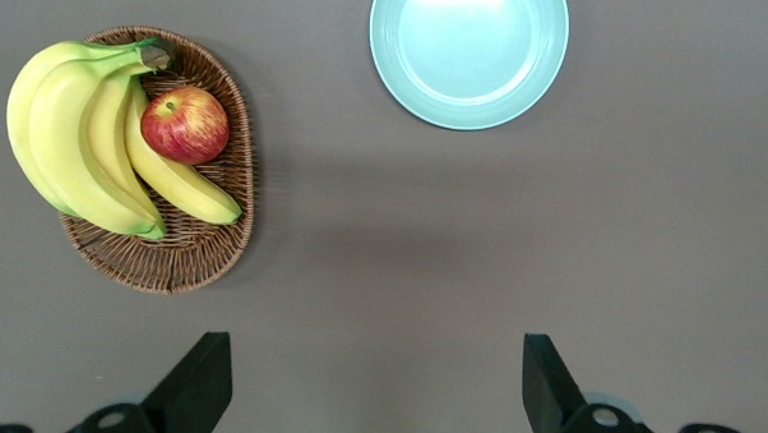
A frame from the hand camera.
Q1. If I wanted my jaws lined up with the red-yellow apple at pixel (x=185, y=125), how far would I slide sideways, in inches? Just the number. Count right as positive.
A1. -7.8

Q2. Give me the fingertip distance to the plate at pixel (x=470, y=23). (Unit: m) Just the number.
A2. 0.401

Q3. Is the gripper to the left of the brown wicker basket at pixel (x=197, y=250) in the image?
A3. nope

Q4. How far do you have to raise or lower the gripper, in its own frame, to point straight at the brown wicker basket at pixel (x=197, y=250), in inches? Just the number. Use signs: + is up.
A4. -2.9

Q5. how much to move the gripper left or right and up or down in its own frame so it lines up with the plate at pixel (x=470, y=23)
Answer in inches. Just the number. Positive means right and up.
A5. (2.8, 6.6)

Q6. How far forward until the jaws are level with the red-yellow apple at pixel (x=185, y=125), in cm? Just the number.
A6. 29.9

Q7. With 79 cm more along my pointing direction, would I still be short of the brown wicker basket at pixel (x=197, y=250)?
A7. nope

